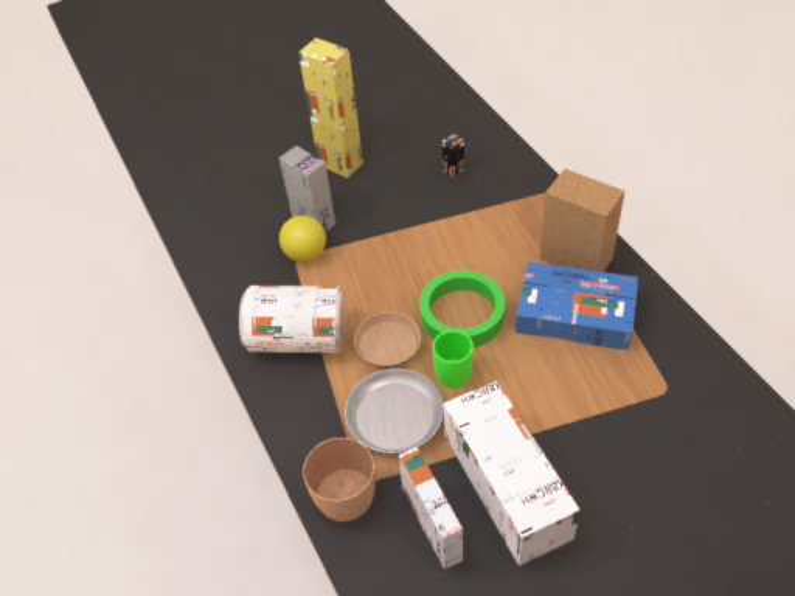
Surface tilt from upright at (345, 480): 90 degrees
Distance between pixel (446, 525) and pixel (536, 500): 86 millimetres
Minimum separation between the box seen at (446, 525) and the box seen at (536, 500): 44 millimetres
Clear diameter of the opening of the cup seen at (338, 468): 66 millimetres
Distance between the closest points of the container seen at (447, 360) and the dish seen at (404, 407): 11 millimetres
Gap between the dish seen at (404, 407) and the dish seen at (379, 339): 8 millimetres
